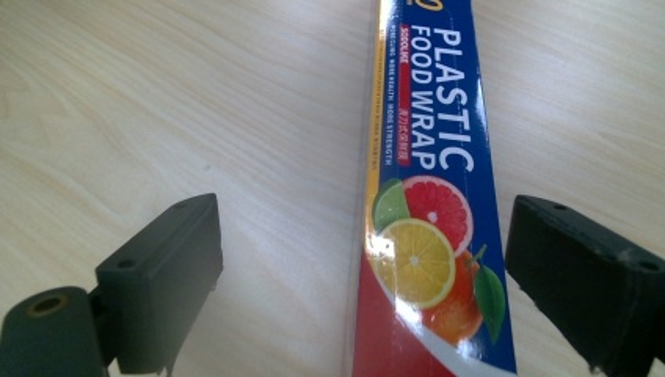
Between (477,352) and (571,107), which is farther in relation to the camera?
(571,107)

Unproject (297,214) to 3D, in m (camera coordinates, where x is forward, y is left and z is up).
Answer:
(0.185, 0.019, -0.014)

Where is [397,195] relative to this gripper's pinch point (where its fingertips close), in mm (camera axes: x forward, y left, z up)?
(18, -16, 4)

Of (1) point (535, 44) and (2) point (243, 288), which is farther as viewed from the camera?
(1) point (535, 44)

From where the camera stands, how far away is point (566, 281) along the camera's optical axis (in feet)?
0.246

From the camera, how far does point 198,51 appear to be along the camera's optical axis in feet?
0.790

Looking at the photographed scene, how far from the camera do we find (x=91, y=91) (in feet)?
0.735

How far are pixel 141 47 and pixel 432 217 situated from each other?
23.7 centimetres

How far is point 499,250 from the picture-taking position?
0.398 ft

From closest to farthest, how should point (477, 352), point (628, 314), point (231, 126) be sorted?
point (628, 314)
point (477, 352)
point (231, 126)

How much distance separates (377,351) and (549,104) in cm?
19.9

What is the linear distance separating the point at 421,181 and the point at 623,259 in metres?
0.075

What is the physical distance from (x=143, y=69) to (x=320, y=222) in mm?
166

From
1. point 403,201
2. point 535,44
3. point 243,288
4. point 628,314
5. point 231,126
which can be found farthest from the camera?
point 535,44

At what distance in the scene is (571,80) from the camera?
0.750 feet

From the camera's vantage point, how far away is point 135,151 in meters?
0.203

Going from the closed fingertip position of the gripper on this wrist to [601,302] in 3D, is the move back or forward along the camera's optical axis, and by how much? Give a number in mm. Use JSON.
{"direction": "back", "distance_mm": 46}

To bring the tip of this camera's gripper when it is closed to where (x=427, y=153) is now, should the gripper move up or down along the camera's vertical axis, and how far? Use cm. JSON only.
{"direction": "up", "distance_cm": 2.1}

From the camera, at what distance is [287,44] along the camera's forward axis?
24.3cm

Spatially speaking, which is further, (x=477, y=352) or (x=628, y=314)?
(x=477, y=352)

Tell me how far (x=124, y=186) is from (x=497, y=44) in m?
0.262

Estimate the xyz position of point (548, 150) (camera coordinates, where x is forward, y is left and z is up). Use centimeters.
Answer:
(20.4, -13.0, 2.3)

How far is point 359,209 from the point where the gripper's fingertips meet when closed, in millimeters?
74

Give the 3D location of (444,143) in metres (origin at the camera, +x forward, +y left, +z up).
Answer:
(0.141, -0.047, 0.018)

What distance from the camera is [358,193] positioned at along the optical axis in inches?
7.48

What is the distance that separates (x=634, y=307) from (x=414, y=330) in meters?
0.062

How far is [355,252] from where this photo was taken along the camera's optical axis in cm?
17.5
